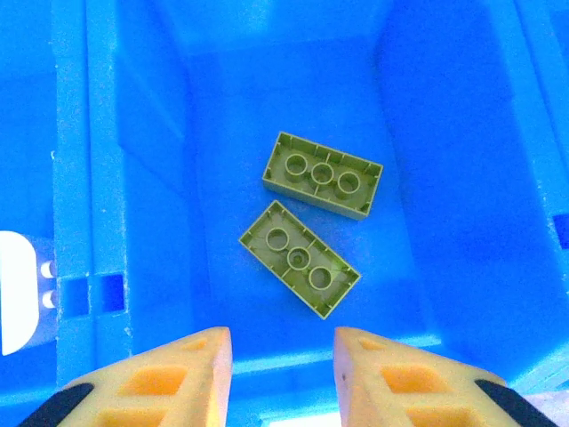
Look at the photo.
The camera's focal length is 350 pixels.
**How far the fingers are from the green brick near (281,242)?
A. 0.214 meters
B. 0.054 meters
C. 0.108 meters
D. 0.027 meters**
C

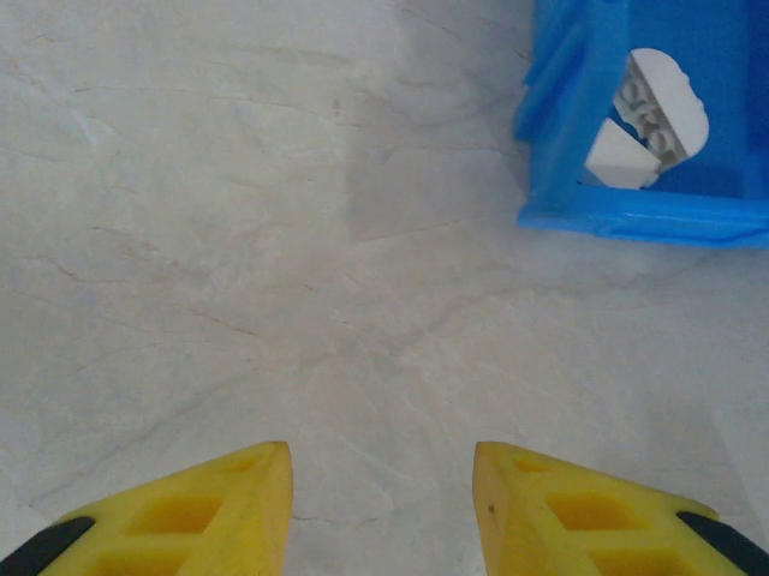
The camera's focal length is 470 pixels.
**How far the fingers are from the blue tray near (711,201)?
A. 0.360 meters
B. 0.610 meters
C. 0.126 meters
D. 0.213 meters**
D

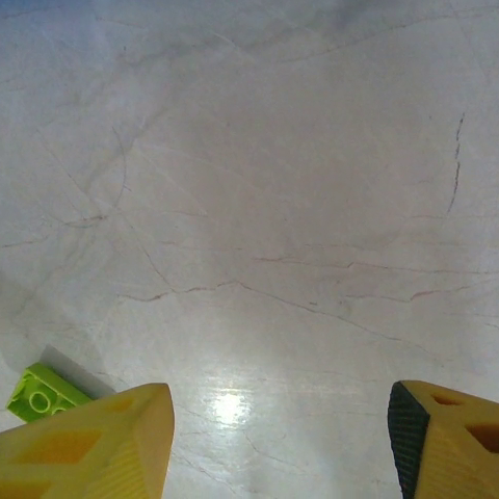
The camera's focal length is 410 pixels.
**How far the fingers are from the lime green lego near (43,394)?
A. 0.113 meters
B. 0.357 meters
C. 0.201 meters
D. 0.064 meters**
C

